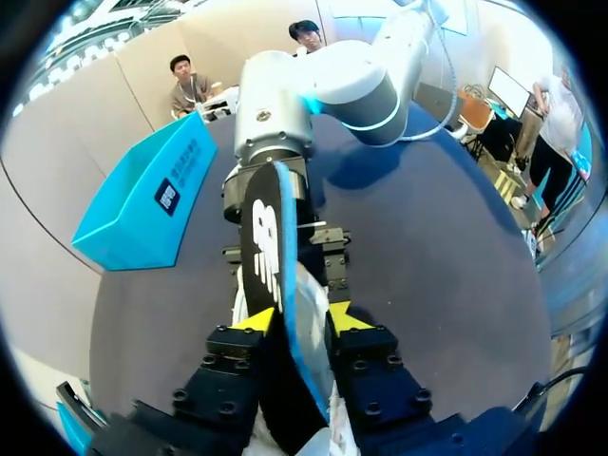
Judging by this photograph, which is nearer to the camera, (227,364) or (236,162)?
(227,364)

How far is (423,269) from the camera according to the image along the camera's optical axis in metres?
0.224

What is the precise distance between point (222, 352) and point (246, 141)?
0.188m

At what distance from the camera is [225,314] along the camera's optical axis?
24.0cm

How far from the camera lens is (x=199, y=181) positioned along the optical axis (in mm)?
407

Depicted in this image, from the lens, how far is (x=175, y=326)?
0.239 metres

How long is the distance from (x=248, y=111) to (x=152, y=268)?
0.330 metres

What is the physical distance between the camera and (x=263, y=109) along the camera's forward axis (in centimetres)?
18.5

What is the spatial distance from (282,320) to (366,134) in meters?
0.257

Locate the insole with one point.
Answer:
(271, 237)

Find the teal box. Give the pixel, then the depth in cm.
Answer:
[142,204], 24.0 cm

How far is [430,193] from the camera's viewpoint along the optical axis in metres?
0.287

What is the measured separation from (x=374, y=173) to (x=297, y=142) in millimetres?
195

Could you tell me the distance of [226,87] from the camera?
151.7cm

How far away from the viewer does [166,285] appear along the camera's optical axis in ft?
0.929

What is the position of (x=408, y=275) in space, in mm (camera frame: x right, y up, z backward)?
(133, -54, -225)

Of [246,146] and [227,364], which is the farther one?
[246,146]

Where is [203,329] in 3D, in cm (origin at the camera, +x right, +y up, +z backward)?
(-13.6, -13.4, -23.2)

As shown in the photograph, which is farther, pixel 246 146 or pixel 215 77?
pixel 215 77
